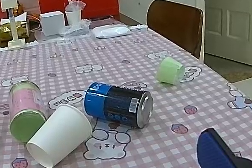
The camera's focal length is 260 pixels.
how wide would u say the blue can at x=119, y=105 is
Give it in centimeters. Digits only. 6.3
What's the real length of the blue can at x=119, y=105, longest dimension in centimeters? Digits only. 12.3
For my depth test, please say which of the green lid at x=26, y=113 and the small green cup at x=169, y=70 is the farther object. small green cup
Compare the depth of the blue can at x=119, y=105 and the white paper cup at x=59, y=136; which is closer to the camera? white paper cup
